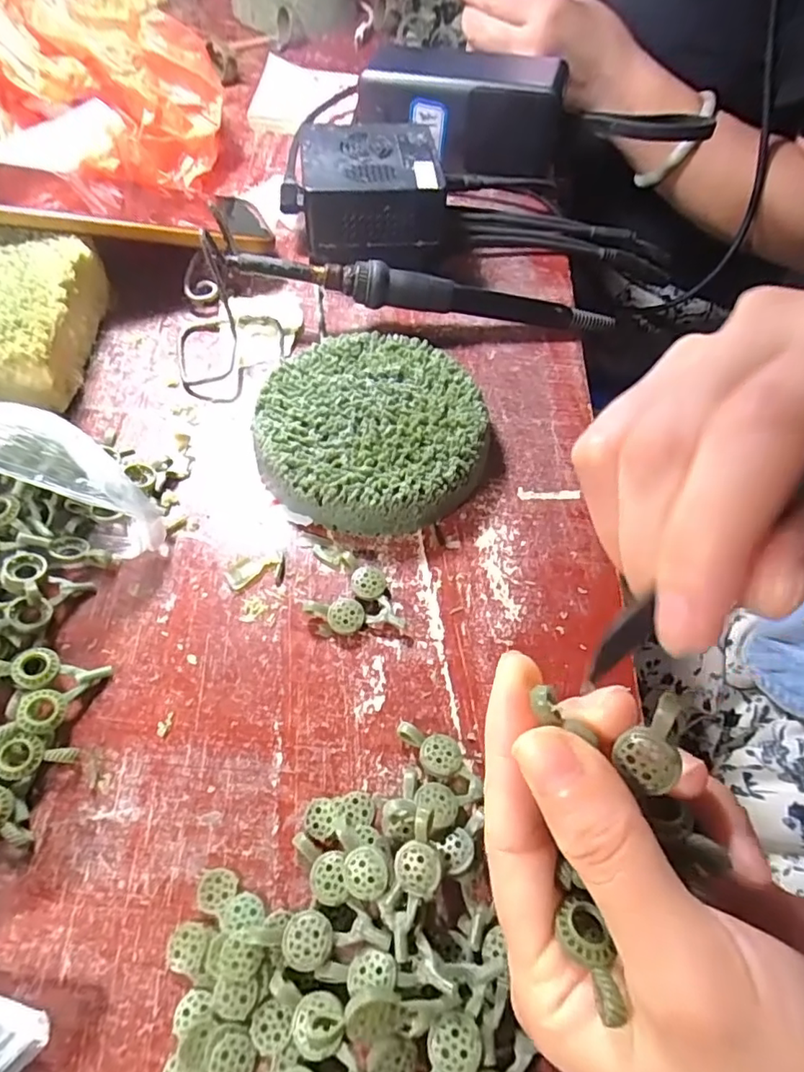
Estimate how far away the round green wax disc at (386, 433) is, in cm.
25.1
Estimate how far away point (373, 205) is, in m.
0.298
